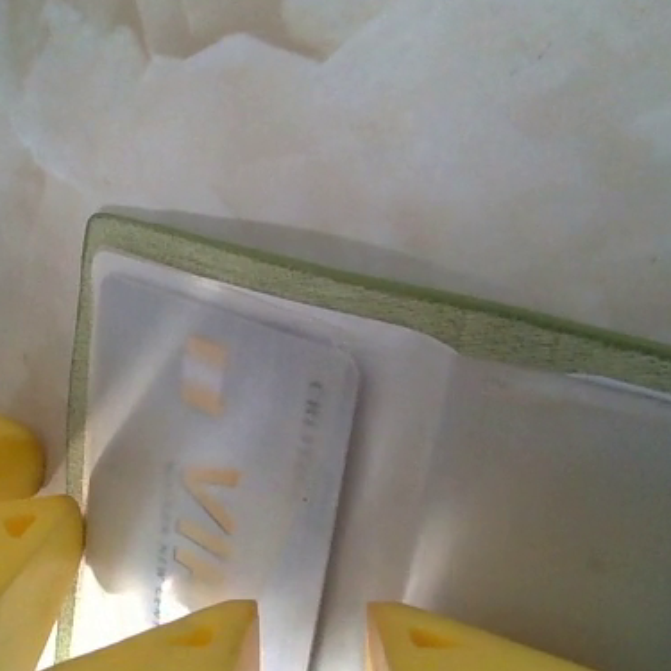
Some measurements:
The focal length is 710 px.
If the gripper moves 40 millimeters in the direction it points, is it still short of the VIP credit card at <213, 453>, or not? No
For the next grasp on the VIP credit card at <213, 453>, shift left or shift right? Left
